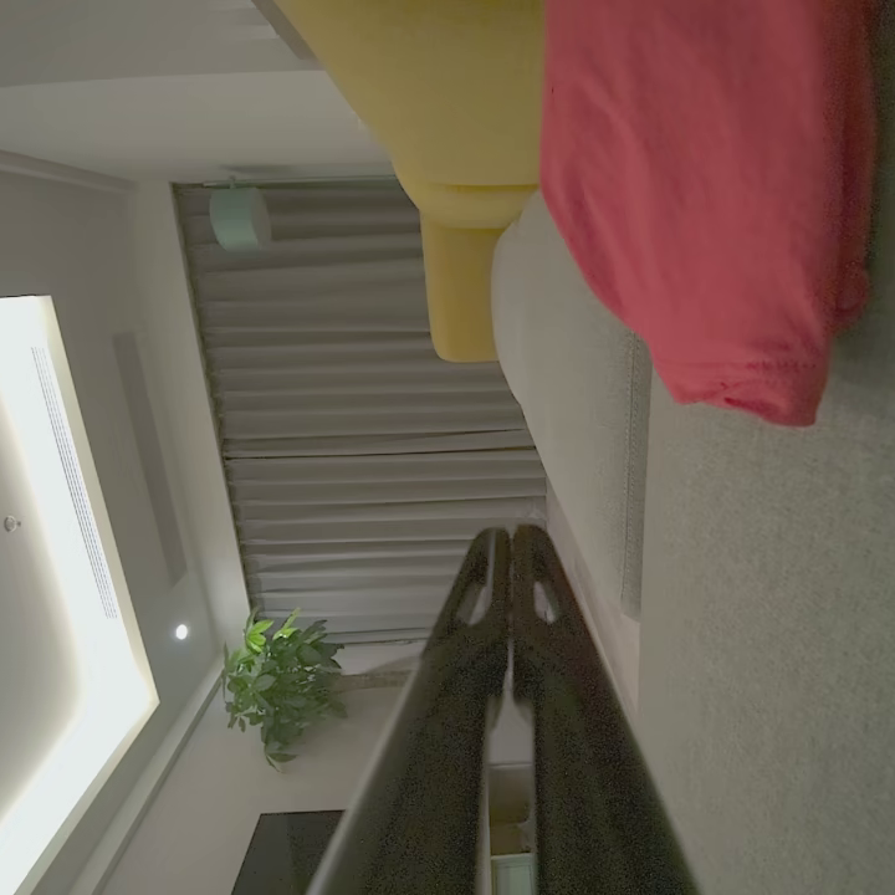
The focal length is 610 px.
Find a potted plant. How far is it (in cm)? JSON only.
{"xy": [281, 676], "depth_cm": 333.3}
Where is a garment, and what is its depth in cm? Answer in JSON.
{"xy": [705, 187], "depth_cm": 17.8}
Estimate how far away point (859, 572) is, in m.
0.172
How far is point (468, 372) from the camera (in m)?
3.668
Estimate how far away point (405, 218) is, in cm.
335.7
